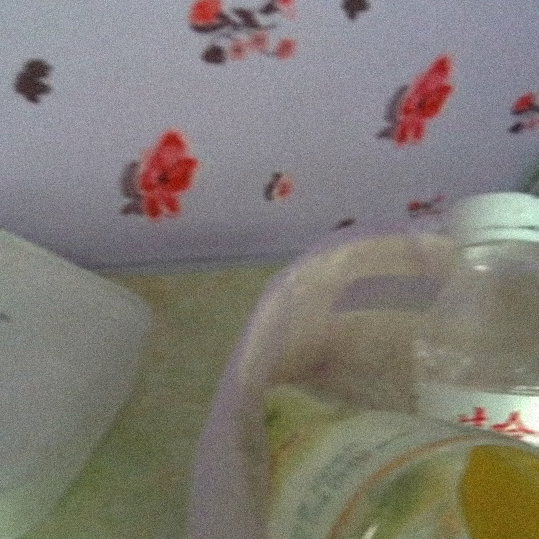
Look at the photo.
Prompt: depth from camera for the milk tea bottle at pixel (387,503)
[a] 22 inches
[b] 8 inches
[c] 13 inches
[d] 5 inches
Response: [d] 5 inches

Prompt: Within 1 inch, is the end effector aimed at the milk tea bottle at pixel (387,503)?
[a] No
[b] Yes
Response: [a] No

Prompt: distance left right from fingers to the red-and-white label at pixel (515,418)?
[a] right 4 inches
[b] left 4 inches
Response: [a] right 4 inches

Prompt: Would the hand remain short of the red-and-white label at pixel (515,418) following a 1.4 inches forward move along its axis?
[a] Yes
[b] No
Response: [a] Yes

